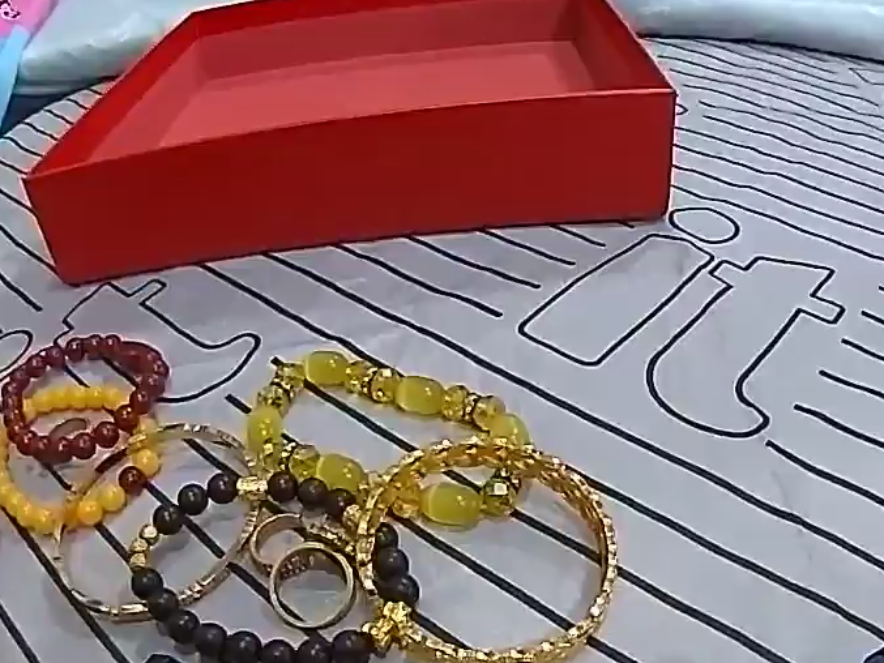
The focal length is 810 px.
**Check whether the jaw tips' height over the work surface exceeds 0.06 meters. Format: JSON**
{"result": false}

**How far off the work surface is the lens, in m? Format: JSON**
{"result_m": 0.149}

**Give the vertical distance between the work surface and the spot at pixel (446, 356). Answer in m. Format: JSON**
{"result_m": 0.000}

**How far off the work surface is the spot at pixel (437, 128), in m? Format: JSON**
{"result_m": 0.044}

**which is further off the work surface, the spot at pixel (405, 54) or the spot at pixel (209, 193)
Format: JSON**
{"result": "spot at pixel (209, 193)"}

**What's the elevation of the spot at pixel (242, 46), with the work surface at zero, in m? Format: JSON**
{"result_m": 0.019}

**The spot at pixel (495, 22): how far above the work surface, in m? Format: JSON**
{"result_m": 0.016}

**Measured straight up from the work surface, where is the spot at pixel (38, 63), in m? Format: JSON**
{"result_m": 0.030}

